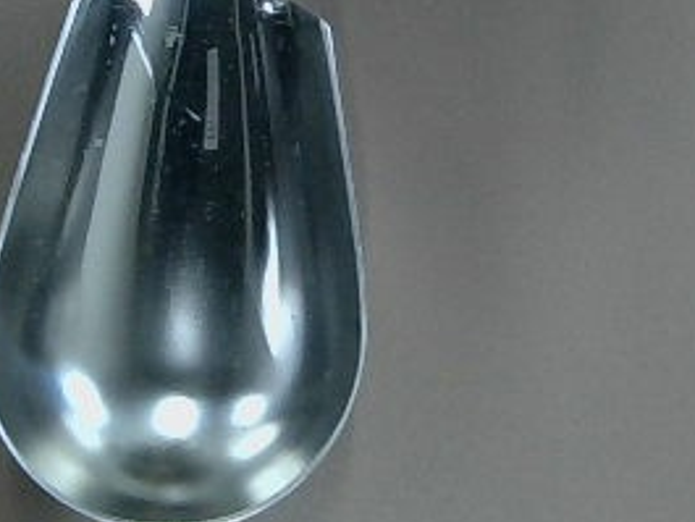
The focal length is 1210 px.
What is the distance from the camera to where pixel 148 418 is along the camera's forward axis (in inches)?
12.41

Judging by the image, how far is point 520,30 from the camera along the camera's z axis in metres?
0.347

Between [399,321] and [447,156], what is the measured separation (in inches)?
1.96

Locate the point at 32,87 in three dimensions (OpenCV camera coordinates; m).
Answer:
(-0.090, -0.049, 0.342)

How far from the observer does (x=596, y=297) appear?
355mm

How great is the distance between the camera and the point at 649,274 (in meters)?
0.355

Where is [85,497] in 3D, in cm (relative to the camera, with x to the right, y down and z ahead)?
(-6.6, 5.9, 31.1)

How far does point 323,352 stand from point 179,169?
0.062 meters

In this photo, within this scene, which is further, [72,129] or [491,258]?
[491,258]

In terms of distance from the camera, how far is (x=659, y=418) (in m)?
0.359

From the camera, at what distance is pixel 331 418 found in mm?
322

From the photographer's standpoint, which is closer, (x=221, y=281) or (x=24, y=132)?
(x=221, y=281)

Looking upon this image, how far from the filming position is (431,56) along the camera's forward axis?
34.6cm

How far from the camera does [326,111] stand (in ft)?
1.087

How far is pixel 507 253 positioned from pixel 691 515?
0.093 metres

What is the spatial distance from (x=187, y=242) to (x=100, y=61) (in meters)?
0.055

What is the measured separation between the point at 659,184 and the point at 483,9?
0.072 meters

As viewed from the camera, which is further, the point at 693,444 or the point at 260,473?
the point at 693,444

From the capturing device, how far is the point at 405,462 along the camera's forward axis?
1.170 ft

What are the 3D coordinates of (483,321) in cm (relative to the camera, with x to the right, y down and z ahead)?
(3.9, 1.7, 35.4)

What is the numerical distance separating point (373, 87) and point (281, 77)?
0.103ft
